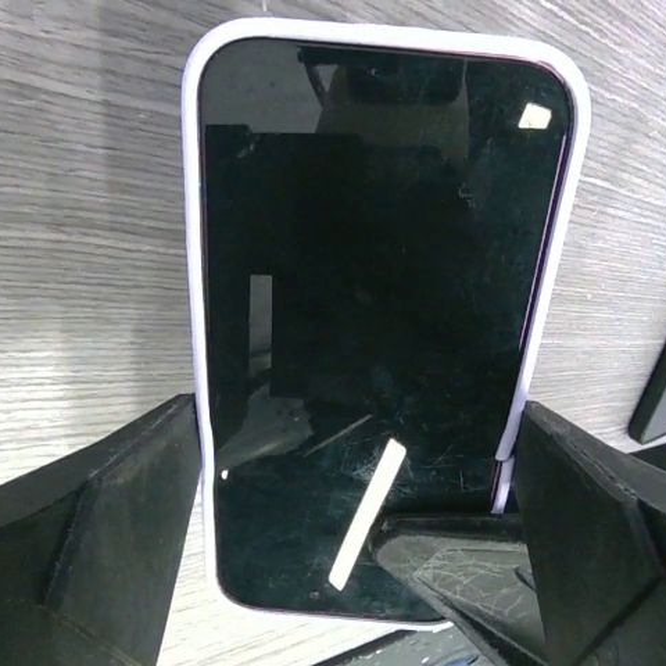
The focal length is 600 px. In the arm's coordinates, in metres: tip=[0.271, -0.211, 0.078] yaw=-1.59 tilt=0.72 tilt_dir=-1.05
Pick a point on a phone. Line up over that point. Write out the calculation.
Phone: at (386, 142)
Going straight down, the gripper lands at: (350, 408)
Error right in the picture ≈ 0.001 m
Error up in the picture ≈ 0.066 m
Picture right, in the arm's axes = (cos(yaw), sin(yaw)) = (cos(-1.59), sin(-1.59)) = (-0.019, -1.000)
Picture up, in the arm's axes = (-sin(yaw), cos(yaw)) = (1.000, -0.019)
Move = error right × picture right + error up × picture up = 0.001 × (-0.019, -1.000) + 0.066 × (1.000, -0.019) = (0.066, -0.002) m
Target = tip + move = (0.271, -0.211) + (0.066, -0.002) = (0.337, -0.213) m
Length of the move = √(0.066² + (-0.002)²) = 0.066 m
Lined up to begin with (within 0.02 m)? 0.066 ≥ 0.02, so no
